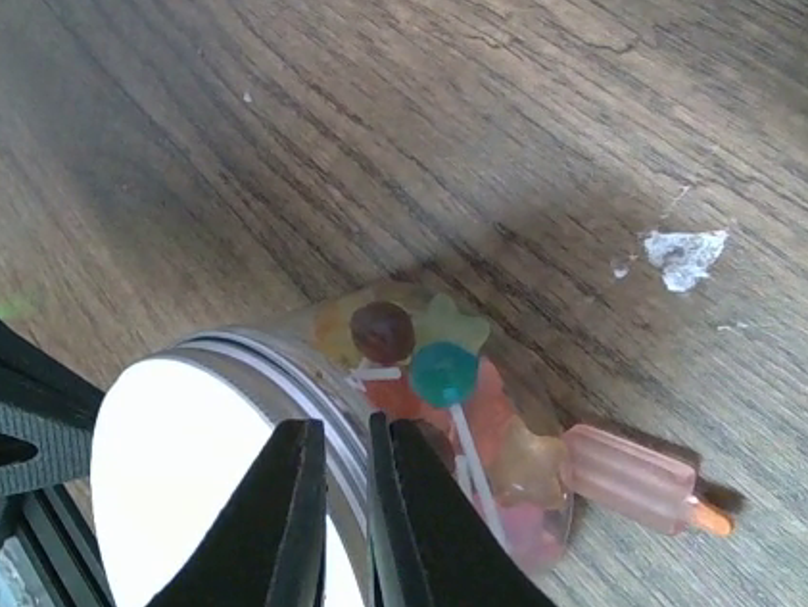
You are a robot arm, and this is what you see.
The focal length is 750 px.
After going 2 centimeters forward, am I still short of the lid at x=179, y=437? (Y/N)

Y

left or right for the lid at x=179, y=437

left

